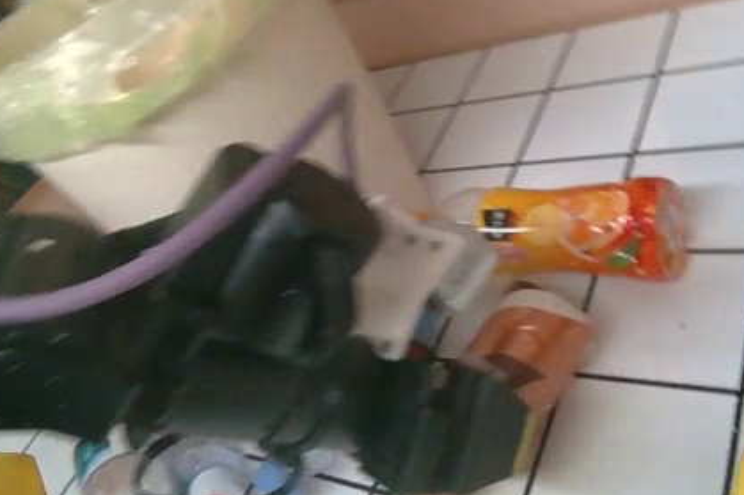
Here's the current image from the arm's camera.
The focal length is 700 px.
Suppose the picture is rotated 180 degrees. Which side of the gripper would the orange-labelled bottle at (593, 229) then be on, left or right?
left
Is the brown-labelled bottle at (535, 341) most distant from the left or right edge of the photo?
left
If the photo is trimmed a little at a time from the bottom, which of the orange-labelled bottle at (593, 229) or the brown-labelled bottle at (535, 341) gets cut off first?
the brown-labelled bottle
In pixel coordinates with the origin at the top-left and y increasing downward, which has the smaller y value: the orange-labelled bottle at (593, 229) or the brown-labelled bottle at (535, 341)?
the orange-labelled bottle
